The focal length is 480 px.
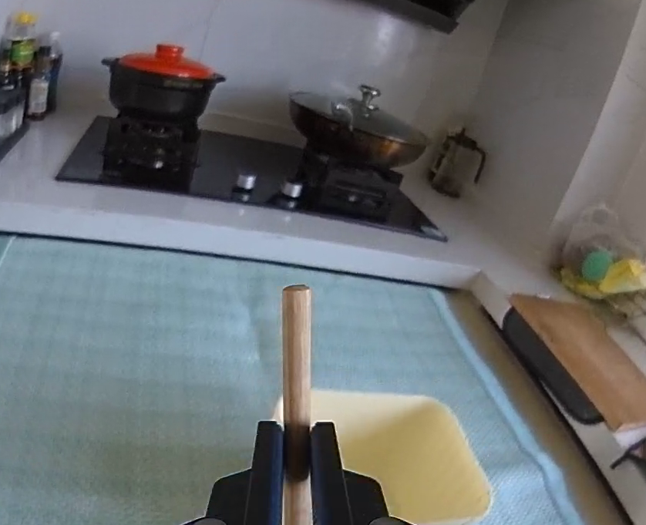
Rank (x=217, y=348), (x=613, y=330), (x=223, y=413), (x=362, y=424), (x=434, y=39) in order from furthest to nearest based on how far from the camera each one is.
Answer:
1. (x=434, y=39)
2. (x=613, y=330)
3. (x=217, y=348)
4. (x=223, y=413)
5. (x=362, y=424)

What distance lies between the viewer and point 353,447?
0.40 metres

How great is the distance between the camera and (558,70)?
101.8cm

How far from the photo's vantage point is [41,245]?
620mm

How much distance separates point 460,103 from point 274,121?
55.8 centimetres

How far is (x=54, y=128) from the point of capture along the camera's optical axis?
35.60 inches

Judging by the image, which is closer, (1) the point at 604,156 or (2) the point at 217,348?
(2) the point at 217,348

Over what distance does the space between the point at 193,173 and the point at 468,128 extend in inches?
33.89

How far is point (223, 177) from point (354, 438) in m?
0.63

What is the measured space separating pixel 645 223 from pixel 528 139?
14.20 inches

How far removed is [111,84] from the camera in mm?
818

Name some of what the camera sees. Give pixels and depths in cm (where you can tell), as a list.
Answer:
- wooden chopstick (296, 345)
- cream utensil holder (419, 461): 39.7 cm

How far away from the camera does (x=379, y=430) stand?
1.316ft

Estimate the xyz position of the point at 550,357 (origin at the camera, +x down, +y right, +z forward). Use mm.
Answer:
(142, 367, 692)

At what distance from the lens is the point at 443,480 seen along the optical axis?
0.37 m

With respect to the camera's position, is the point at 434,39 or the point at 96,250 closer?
the point at 96,250

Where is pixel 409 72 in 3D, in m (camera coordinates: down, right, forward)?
(-0.540, 0.247, 1.258)

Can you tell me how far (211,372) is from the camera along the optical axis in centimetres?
52.7
